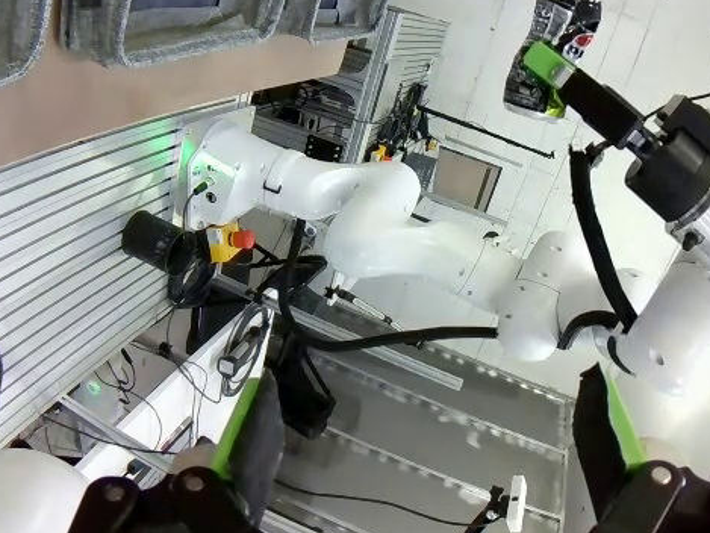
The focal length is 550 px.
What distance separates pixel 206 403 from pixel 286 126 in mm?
1302

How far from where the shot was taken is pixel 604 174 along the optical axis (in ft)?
10.861

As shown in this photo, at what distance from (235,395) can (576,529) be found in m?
2.530

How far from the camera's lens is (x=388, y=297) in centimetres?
403.3

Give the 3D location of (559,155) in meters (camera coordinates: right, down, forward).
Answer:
(1.352, -0.737, 3.417)

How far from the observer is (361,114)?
1.983m

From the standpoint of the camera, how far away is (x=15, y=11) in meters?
0.302

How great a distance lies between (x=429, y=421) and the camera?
11.868 feet

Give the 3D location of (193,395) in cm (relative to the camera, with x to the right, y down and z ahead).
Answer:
(-34.5, 27.4, 110.9)

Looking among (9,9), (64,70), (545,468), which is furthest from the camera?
(545,468)

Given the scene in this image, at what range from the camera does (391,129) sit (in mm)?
2314

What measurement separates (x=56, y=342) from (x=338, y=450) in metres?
2.664

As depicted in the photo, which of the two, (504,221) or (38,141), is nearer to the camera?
(38,141)

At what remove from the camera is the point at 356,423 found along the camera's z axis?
3.453 meters

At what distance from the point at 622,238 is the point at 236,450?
3.748 m

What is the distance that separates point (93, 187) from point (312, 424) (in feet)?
7.629

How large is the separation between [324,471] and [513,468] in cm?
127.9

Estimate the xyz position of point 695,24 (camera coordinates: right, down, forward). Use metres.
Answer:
(2.159, -1.540, 2.784)

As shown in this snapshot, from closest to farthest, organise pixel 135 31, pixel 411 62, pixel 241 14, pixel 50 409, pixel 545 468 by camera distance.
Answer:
pixel 135 31
pixel 241 14
pixel 50 409
pixel 411 62
pixel 545 468

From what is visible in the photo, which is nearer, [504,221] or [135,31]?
[135,31]

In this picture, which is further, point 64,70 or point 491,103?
point 491,103

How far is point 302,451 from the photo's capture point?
3157 mm

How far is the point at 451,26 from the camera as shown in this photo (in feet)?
11.186
